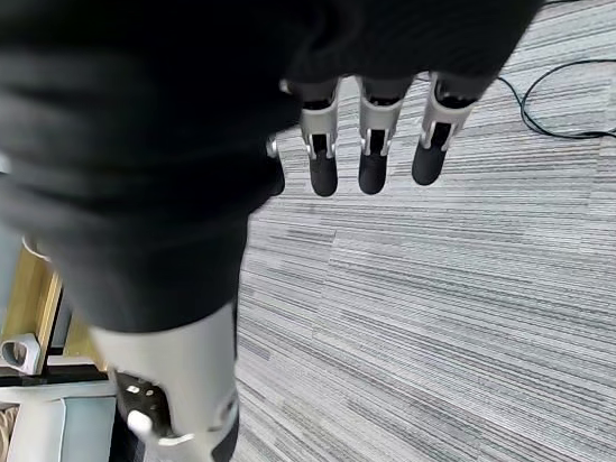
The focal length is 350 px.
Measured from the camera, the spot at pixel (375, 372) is 73 centimetres away.
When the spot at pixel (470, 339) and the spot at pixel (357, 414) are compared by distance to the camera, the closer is the spot at pixel (470, 339).
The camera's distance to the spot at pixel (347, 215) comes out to 89 centimetres.
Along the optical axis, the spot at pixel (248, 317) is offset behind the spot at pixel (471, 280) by 42 centimetres.
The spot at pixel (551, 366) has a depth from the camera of 53 centimetres.
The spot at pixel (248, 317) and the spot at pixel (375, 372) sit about 47 centimetres from each other.
